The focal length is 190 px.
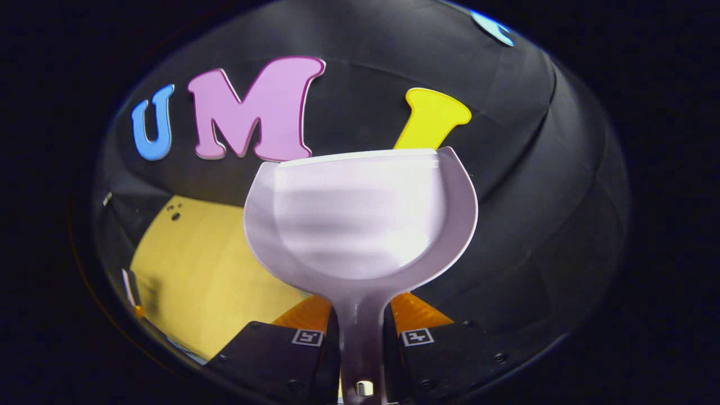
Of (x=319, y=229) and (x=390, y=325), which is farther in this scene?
(x=319, y=229)

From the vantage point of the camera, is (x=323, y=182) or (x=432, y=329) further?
(x=323, y=182)

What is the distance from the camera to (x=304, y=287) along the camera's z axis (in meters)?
0.116

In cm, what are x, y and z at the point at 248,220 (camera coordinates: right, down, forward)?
(-9.9, 1.3, 13.5)

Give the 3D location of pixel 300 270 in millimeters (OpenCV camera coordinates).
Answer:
(-52, 62, 140)

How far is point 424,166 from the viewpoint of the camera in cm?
17.0

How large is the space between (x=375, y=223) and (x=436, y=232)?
58mm

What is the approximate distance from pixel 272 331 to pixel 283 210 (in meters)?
0.135

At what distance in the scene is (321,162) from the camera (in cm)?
18.0

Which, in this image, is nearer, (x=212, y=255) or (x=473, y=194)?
(x=473, y=194)

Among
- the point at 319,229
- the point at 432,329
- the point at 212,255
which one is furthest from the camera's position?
the point at 212,255

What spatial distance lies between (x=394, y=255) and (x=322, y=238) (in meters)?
0.068

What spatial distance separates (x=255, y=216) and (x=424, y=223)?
15.7 centimetres

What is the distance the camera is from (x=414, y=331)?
6.7 cm

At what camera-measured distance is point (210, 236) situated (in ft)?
1.342

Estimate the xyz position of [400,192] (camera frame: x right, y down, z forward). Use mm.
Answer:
(38, -15, 167)

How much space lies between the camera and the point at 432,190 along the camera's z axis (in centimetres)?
16.5

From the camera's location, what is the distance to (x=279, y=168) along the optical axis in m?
0.184

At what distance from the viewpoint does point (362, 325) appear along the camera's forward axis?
3.60 inches

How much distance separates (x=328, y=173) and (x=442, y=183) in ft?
0.376

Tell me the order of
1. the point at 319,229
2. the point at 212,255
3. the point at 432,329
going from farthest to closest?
the point at 212,255 > the point at 319,229 > the point at 432,329

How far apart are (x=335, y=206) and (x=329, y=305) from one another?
0.100 metres

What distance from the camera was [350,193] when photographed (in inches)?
6.74
